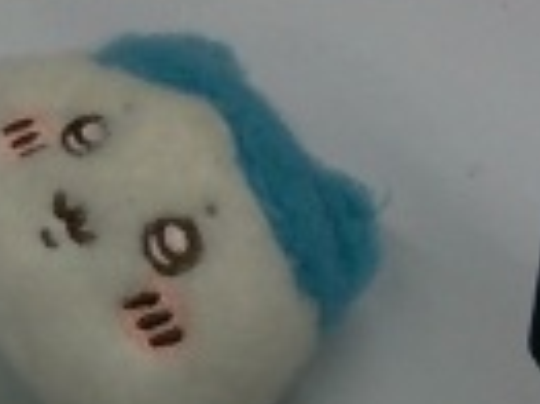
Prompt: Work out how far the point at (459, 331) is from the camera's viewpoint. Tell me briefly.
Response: Around 148 millimetres.

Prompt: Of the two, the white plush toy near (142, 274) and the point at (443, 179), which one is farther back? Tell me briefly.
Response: Farther: the point at (443, 179)

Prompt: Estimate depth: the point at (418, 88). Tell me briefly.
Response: Roughly 169 millimetres.

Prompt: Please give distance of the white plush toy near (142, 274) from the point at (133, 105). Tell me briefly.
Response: Around 25 millimetres, point to point.

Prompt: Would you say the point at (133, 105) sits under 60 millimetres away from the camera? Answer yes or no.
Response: no

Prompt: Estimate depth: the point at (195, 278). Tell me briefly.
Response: Estimated at 112 millimetres.

